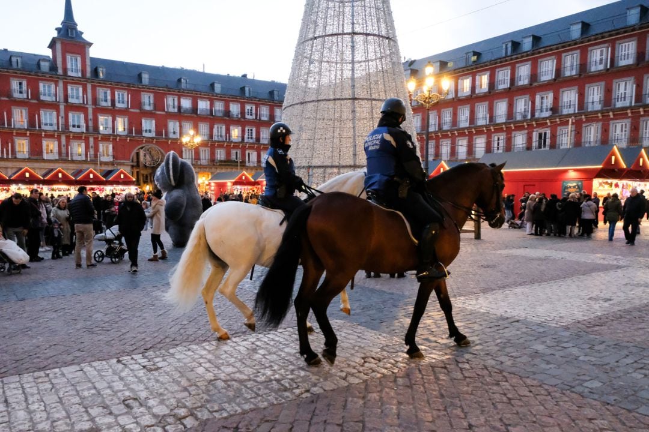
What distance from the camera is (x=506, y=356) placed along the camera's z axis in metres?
4.33

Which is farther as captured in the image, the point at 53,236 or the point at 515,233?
the point at 515,233

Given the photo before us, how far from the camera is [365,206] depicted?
405cm

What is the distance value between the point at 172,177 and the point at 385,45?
6.59 metres

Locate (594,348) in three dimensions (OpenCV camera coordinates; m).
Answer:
(2.70, 1.33, 4.59)

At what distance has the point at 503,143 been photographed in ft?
134

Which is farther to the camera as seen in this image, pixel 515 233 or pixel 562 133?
pixel 562 133

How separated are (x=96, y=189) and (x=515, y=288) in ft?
82.2

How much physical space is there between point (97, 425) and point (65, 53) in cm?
5134

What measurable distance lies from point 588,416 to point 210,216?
12.4 ft

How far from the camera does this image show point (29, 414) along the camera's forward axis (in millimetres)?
3145

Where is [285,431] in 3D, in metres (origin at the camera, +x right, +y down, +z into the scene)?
(-0.25, 1.39, 2.96)

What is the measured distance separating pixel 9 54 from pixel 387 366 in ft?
179

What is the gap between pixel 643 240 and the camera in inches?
588

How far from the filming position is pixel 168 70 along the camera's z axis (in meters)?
53.4

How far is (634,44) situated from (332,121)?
3359cm

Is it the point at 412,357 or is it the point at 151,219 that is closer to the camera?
the point at 412,357

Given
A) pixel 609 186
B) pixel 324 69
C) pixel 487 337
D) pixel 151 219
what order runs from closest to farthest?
pixel 487 337
pixel 324 69
pixel 151 219
pixel 609 186

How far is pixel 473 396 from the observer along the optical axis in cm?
346

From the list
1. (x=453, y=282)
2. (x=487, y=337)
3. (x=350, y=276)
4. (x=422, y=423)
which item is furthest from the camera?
(x=453, y=282)

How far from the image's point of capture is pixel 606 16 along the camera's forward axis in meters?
36.3

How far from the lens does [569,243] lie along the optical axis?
1438cm

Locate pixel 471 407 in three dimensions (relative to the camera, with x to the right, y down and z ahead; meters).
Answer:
(1.05, 1.37, 3.28)
